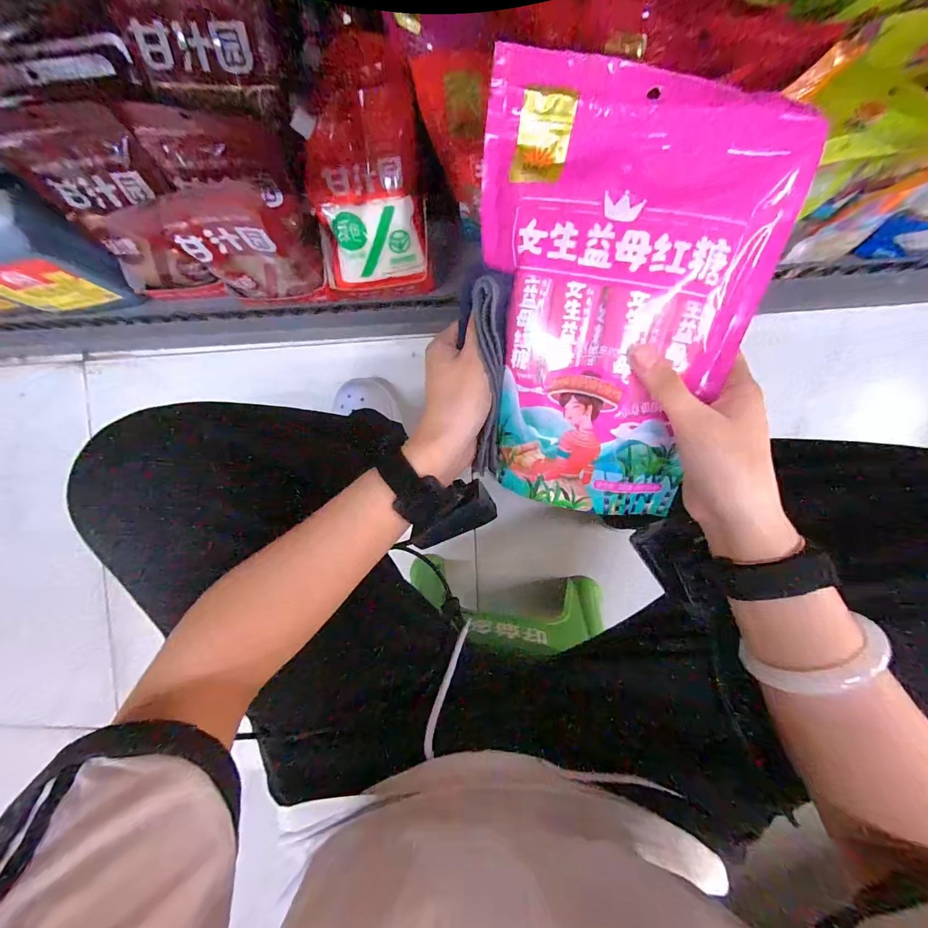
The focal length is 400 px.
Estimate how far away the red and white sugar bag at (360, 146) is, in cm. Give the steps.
Edges: (350, 29), (377, 292)
Actual size ≈ 30.6 cm
Size in pixels = √((377 - 350)² + (292 - 29)²) = 264 px
Depth = focal length × actual size / size in pixels = 400 × 30.6 / 264 = 46.4 cm
